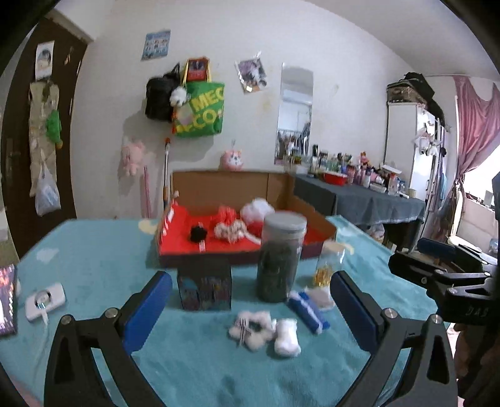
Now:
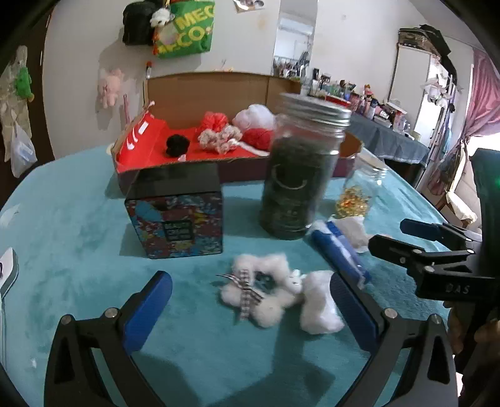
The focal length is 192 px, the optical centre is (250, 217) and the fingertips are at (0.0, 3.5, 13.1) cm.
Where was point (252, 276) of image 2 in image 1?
[247, 322]
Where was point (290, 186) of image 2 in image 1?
[271, 272]
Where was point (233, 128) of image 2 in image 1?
[240, 223]
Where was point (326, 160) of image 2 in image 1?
[293, 255]
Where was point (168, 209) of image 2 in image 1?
[202, 283]
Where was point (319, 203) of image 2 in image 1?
[292, 280]
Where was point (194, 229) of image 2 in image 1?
[215, 295]
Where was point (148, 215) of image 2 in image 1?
[189, 286]
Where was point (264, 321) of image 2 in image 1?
[253, 346]
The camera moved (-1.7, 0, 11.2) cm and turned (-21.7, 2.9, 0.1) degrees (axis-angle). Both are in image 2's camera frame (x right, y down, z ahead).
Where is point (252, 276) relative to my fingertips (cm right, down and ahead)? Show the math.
In image 1: (247, 322)
Lens distortion: too large to triangulate
Estimated depth ≈ 13.7 cm
Right of the camera = (x - centre x) · depth / focal length = (252 - 250) · 13.7 / 192 = 0.1 cm
Down from the camera = (y - centre y) · depth / focal length = (276 - 217) · 13.7 / 192 = 4.2 cm
Offset = (right, down, depth) - fingertips = (0.1, 4.2, 13.7) - (0.0, 3.5, 13.1) = (0.1, 0.7, 0.6) cm
Between the fingers? yes
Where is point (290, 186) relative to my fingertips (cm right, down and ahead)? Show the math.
In image 1: (271, 272)
Lens distortion: small
With the camera's turn undone = (271, 272) rotated by (21.7, -2.9, -0.1) degrees = (261, 198)
Disparity in x = 261 - 290 = -29 px
Pixels from centre = 261 - 250 = 11 px
Depth = (focal length · move right - pixels from centre · move ahead) / disparity = (192 · (-1.7) - 11 · 11.2) / (-29) = (-326.4 - 123.2) / (-29) = -449.6 / (-29) = 15.5 cm
Right of the camera = (x - centre x) · depth / focal length = (290 - 250) · 15.5 / 192 = 3.2 cm
Down from the camera = (y - centre y) · depth / focal length = (186 - 217) · 15.5 / 192 = -2.5 cm
Offset = (right, down, depth) - fingertips = (3.2, -2.5, 15.5) - (0.0, 3.5, 13.1) = (3.2, -6.0, 2.4) cm
Between the fingers? no
